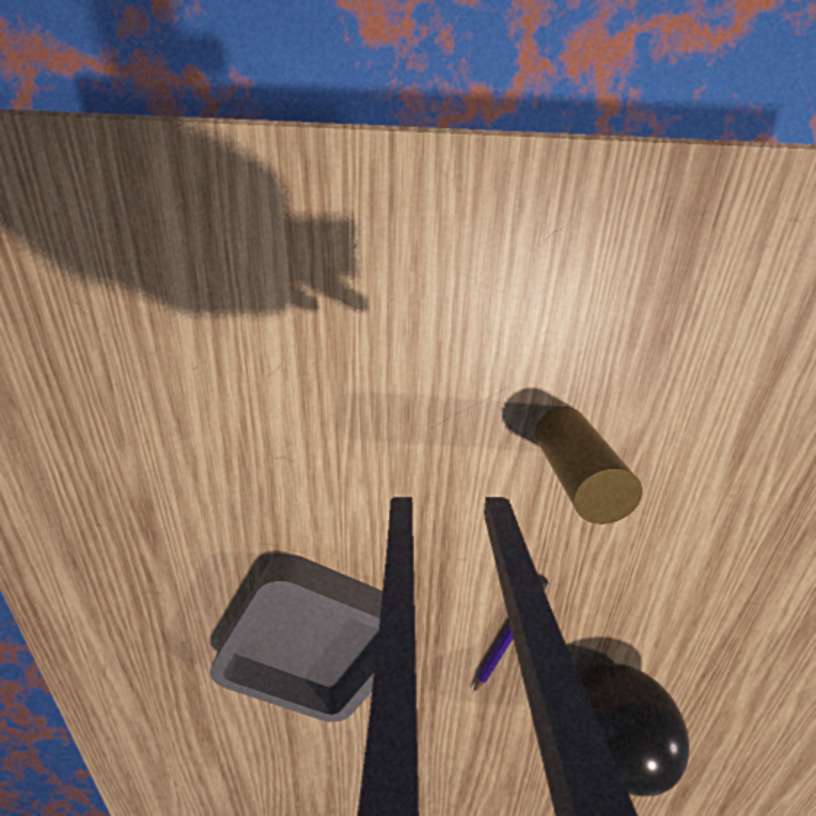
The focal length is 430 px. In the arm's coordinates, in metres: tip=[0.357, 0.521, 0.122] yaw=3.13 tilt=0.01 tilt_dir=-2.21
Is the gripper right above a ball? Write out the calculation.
Ball: at (638, 727)
Spot straight below the gripper: (425, 354)
Gap right in the image ≈ 0.122 m
Gap up in the image ≈ -0.203 m
Image right, in the arm's axes = (cos(yaw), sin(yaw)) = (cos(3.13), sin(3.13)) = (-1.000, 0.012)
Image up, in the arm's axes = (-sin(yaw), cos(yaw)) = (-0.012, -1.000)
Move = gap right * image right + gap up * image up = 0.122 * (-1.000, 0.012) + (-0.203) * (-0.012, -1.000) = (-0.120, 0.204) m
New position = tip + move = (0.357, 0.521) + (-0.120, 0.204) = (0.237, 0.725) m
Distance to move = sqrt((-0.120)^2 + 0.204^2) = 0.237 m
Lined up (within 0.02 m)? 0.237 >= 0.02, so no
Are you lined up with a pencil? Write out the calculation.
Pencil: at (499, 652)
Spot straight below the gripper: (425, 354)
Gap right in the image ≈ 0.051 m
Gap up in the image ≈ -0.198 m
Image right, in the arm's axes = (cos(yaw), sin(yaw)) = (cos(3.13), sin(3.13)) = (-1.000, 0.012)
Image up, in the arm's axes = (-sin(yaw), cos(yaw)) = (-0.012, -1.000)
Move = gap right * image right + gap up * image up = 0.051 * (-1.000, 0.012) + (-0.198) * (-0.012, -1.000) = (-0.049, 0.199) m
New position = tip + move = (0.357, 0.521) + (-0.049, 0.199) = (0.308, 0.720) m
Distance to move = sqrt((-0.049)^2 + 0.199^2) = 0.205 m
Lined up (within 0.02 m)? 0.205 >= 0.02, so no
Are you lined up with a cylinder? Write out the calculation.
Cylinder: at (587, 467)
Spot straight below the gripper: (425, 354)
Gap right in the image ≈ 0.061 m
Gap up in the image ≈ -0.029 m
Image right, in the arm's axes = (cos(yaw), sin(yaw)) = (cos(3.13), sin(3.13)) = (-1.000, 0.012)
Image up, in the arm's axes = (-sin(yaw), cos(yaw)) = (-0.012, -1.000)
Move = gap right * image right + gap up * image up = 0.061 * (-1.000, 0.012) + (-0.029) * (-0.012, -1.000) = (-0.061, 0.030) m
New position = tip + move = (0.357, 0.521) + (-0.061, 0.030) = (0.296, 0.551) m
Distance to move = sqrt((-0.061)^2 + 0.030^2) = 0.068 m
Lined up (within 0.02 m)? 0.068 >= 0.02, so no
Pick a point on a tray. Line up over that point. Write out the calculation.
Tray: at (303, 640)
Spot straight below the gripper: (425, 354)
Gap right in the image ≈ -0.075 m
Gap up in the image ≈ -0.192 m
Image right, in the arm's axes = (cos(yaw), sin(yaw)) = (cos(3.13), sin(3.13)) = (-1.000, 0.012)
Image up, in the arm's axes = (-sin(yaw), cos(yaw)) = (-0.012, -1.000)
Move = gap right * image right + gap up * image up = -0.075 * (-1.000, 0.012) + (-0.192) * (-0.012, -1.000) = (0.077, 0.191) m
New position = tip + move = (0.357, 0.521) + (0.077, 0.191) = (0.434, 0.712) m
Distance to move = sqrt(0.077^2 + 0.191^2) = 0.206 m
Already lined up (within 0.02 m)? 0.206 >= 0.02, so no
